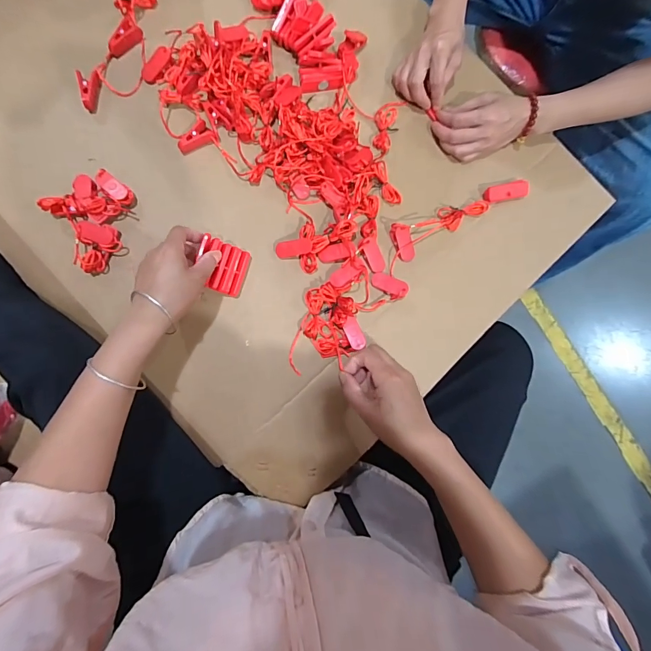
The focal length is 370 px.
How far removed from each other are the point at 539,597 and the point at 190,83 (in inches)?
26.37

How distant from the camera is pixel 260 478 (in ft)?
1.63

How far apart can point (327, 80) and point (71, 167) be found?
35.7 centimetres

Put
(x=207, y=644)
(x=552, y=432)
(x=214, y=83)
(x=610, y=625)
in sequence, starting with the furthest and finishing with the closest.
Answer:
(x=552, y=432), (x=214, y=83), (x=610, y=625), (x=207, y=644)

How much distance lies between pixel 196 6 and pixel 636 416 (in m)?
1.41

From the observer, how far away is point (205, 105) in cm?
45.1

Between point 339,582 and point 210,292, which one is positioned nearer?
point 339,582

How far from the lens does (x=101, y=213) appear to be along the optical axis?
0.42 m

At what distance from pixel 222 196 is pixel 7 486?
0.37 meters

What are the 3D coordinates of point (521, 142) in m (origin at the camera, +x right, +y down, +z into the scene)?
(0.271, -0.259, 0.517)

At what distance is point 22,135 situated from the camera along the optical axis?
42.6 centimetres

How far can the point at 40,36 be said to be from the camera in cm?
42.2

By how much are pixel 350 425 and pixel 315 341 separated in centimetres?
12.1

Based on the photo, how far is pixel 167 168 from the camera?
0.46 metres

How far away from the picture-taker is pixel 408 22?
0.51 metres

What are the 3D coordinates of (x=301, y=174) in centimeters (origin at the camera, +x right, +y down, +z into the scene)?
(-3.3, -19.7, 45.9)

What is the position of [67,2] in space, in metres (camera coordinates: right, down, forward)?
(-0.344, -0.431, 0.430)

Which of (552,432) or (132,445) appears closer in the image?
(132,445)

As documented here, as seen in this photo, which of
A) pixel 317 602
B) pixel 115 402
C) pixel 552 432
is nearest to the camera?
pixel 317 602

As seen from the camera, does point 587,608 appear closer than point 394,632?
No

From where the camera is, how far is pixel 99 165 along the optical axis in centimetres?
44.9

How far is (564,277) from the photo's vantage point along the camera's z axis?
1.05m

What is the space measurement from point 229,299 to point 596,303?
102.0 centimetres
